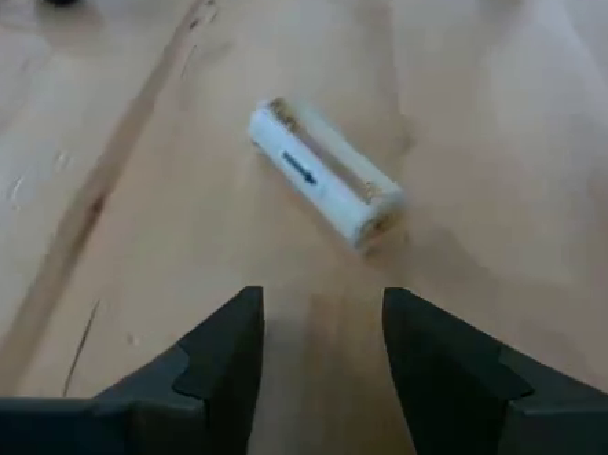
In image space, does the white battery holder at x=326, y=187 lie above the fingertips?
yes
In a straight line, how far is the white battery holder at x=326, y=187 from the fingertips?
roughly 3.2 centimetres
